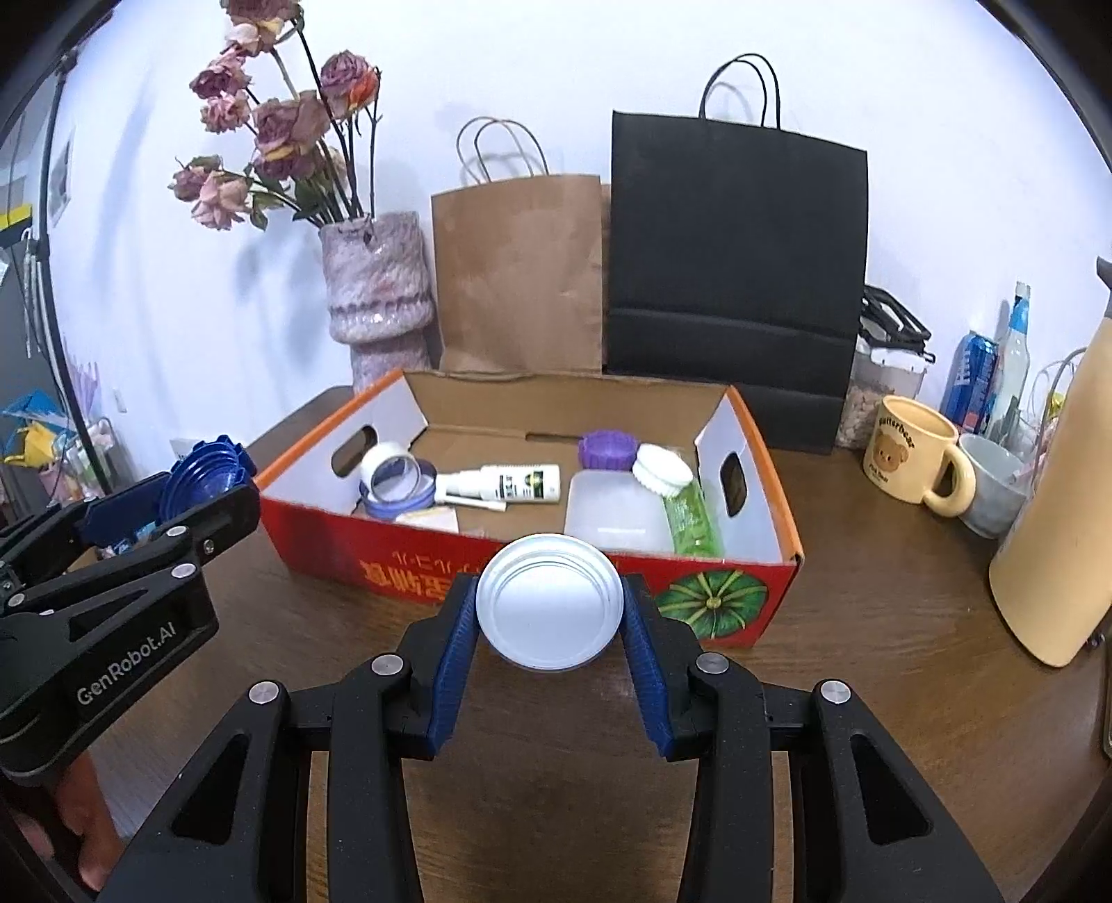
I'd like to know the width of the white cap @ 661,471.
A: 2.7 centimeters B: 3.8 centimeters
B

Given the black bag and the white cap @ 661,471, return the one farther from the camera.
A: the black bag B: the white cap
A

